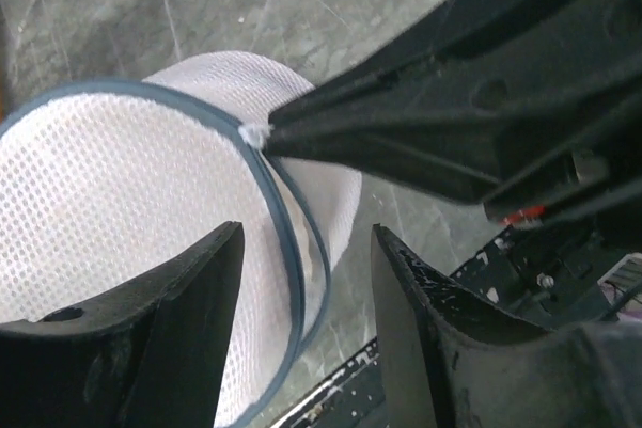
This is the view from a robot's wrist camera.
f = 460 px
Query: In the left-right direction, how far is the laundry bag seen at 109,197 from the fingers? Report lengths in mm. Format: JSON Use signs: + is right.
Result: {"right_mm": -80}
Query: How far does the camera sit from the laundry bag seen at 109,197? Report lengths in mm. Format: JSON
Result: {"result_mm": 182}
